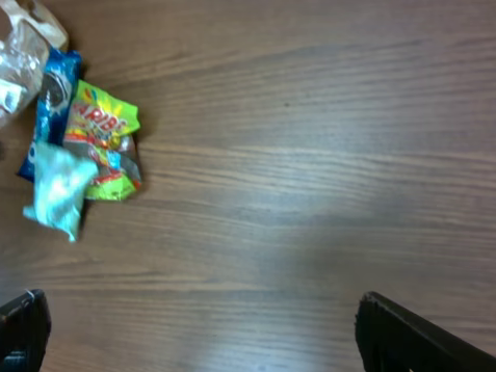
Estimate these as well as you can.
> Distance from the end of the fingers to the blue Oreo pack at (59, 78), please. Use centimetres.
44.1 cm
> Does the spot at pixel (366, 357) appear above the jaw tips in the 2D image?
no
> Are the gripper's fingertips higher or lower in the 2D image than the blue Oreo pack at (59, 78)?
lower
